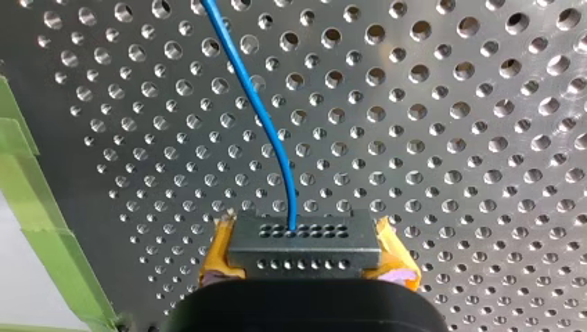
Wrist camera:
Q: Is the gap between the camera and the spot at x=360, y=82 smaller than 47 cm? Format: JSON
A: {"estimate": true}
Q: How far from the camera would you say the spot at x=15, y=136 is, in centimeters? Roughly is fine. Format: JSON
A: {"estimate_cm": 26}
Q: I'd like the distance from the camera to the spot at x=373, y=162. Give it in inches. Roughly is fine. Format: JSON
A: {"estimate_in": 9}
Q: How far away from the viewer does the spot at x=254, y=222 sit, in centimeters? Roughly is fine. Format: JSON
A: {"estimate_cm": 12}
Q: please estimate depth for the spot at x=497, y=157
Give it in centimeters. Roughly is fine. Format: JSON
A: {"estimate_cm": 22}
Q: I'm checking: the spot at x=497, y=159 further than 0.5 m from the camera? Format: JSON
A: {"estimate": false}
